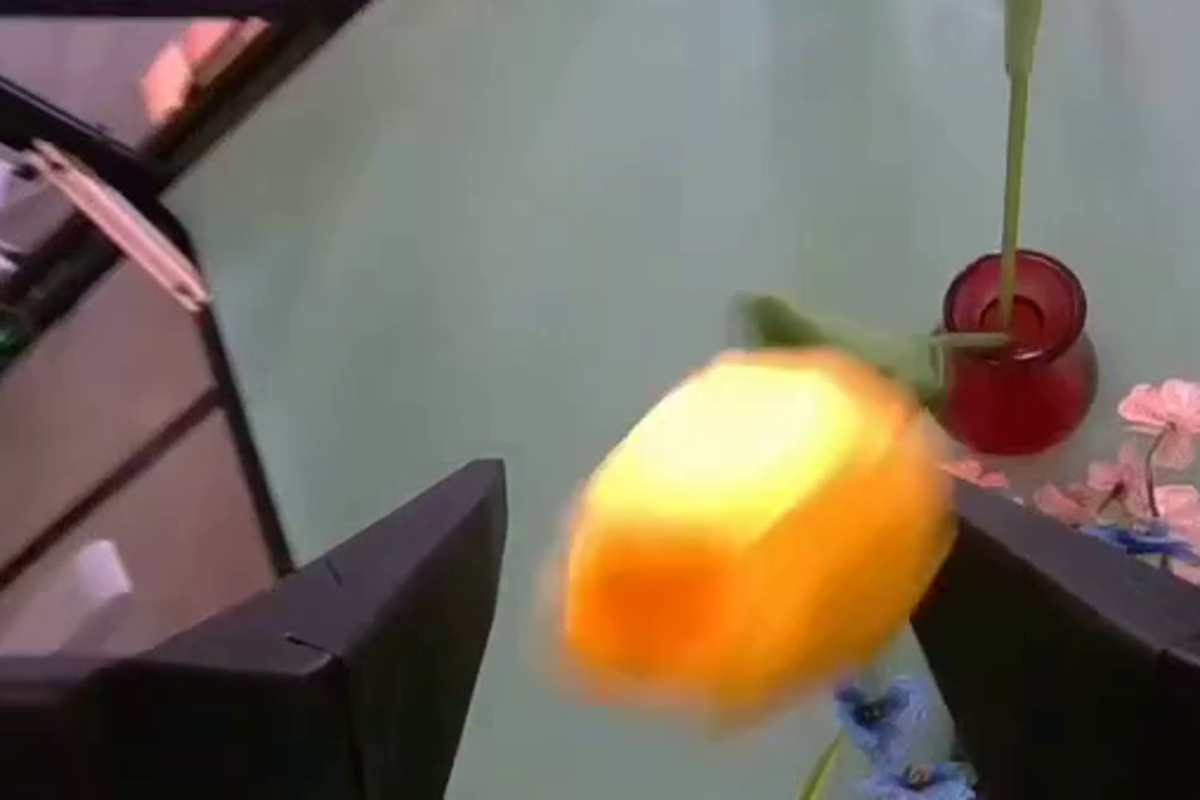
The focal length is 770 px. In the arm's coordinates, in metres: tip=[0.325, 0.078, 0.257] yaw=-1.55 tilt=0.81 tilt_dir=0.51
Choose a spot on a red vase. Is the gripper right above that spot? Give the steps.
Red vase: at (1019, 397)
Spot straight below the gripper: (936, 594)
Gap right in the image ≈ 0.044 m
Gap up in the image ≈ 0.065 m
Image right, in the arm's axes = (cos(yaw), sin(yaw)) = (cos(-1.55), sin(-1.55)) = (0.021, -1.000)
Image up, in the arm's axes = (-sin(yaw), cos(yaw)) = (1.000, 0.021)
Move = gap right * image right + gap up * image up = 0.044 * (0.021, -1.000) + 0.065 * (1.000, 0.021) = (0.066, -0.043) m
Goal = tip + move = (0.325, 0.078) + (0.066, -0.043) = (0.391, 0.035) m
Length of the move = sqrt(0.066^2 + (-0.043)^2) = 0.079 m
Lined up (within 0.02 m)? 0.079 >= 0.02, so no
